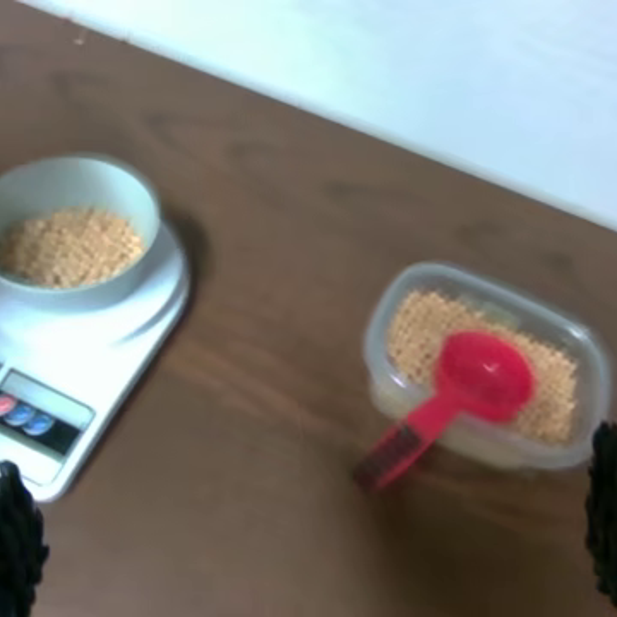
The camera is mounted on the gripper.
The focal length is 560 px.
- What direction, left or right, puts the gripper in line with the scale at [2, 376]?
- Left for the scale.
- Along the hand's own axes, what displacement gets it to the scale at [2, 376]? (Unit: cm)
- Shift 19.3 cm left, 12.3 cm down and 23.9 cm forward.
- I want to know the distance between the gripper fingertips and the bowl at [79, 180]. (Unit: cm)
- It measures 36.9 cm.
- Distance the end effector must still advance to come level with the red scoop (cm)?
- Approximately 24.1 cm.
